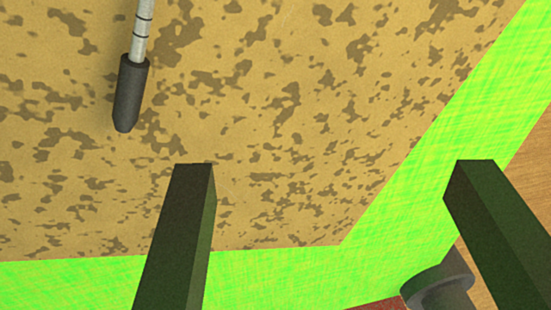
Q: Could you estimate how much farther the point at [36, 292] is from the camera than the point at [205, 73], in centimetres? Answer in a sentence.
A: The range offset of the point at [36, 292] beyond the point at [205, 73] is 9.7 centimetres.
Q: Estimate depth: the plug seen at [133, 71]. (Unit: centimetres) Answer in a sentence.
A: The plug seen at [133, 71] is at a depth of 15.7 centimetres.
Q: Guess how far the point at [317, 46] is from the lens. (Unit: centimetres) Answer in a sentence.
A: The distance from the camera to the point at [317, 46] is 18.5 centimetres.
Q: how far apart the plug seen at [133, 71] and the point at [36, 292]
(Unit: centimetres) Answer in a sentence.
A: In the real scene, the plug seen at [133, 71] and the point at [36, 292] are separated by 21.5 centimetres, point to point.
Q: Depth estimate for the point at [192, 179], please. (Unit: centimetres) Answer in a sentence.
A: The camera's distance to the point at [192, 179] comes out to 8.9 centimetres.
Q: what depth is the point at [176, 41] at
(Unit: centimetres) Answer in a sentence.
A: Along the camera's viewing axis, the point at [176, 41] is 16.5 centimetres out.
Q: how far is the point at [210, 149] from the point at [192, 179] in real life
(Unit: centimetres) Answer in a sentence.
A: The point at [192, 179] and the point at [210, 149] sit about 12.9 centimetres from each other.
